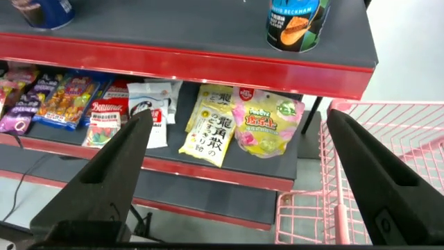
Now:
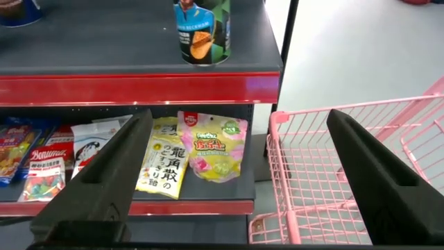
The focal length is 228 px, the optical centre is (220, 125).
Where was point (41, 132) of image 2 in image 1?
[99, 85]
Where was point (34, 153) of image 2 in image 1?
[94, 104]
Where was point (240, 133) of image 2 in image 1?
[295, 115]
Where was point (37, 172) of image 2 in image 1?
[97, 122]
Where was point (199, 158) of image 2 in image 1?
[247, 133]
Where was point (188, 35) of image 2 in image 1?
[283, 19]
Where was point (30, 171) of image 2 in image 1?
[91, 121]
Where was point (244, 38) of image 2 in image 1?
[334, 22]
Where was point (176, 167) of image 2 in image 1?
[222, 137]
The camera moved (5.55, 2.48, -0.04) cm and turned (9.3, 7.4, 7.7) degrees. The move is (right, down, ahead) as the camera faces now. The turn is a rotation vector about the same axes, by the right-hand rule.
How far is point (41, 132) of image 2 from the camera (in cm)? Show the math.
Match in image 1: (99, 85)
Lens distortion: small
Corrected for the turn = (99, 85) rotated by (-9.3, -7.4, -7.7) degrees = (58, 140)
Disparity in x = 58 − 41 = 17 px
Pixels from centre = 58 − 220 = -162 px
Depth = (focal length × move right − pixels from centre × move ahead) ÷ disparity = (228 × 5.55 − (-162) × (-0.04)) ÷ 17 = (1265.4 − 6.48) ÷ 17 = 1258.92 ÷ 17 = 74.1 cm
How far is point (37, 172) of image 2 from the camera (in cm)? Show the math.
Match in image 1: (97, 122)
Lens distortion: small
Corrected for the turn = (97, 122) rotated by (-9.3, -7.4, -7.7) degrees = (57, 181)
Disparity in x = 57 − 37 = 20 px
Pixels from centre = 57 − 220 = -163 px
Depth = (focal length × move right − pixels from centre × move ahead) ÷ disparity = (228 × 5.55 − (-163) × (-0.04)) ÷ 20 = (1265.4 − 6.52) ÷ 20 = 1258.88 ÷ 20 = 62.9 cm
